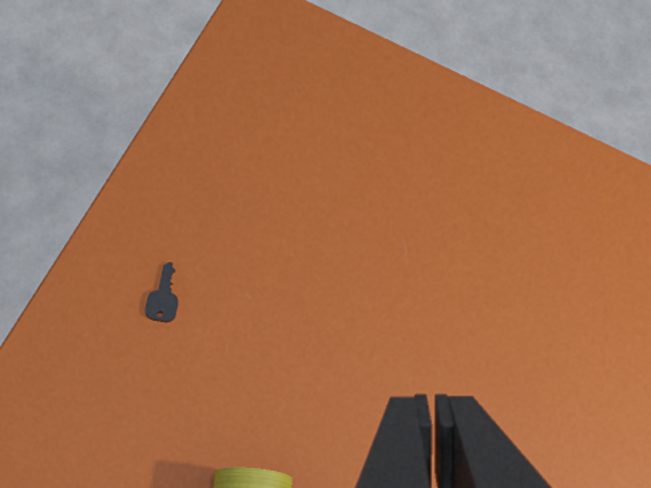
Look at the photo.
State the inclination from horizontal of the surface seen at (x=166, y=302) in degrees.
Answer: 0
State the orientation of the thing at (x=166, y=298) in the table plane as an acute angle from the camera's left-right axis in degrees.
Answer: 82
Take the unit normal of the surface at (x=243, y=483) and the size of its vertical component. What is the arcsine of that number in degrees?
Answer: 74
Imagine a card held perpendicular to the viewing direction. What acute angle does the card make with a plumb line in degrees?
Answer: 64
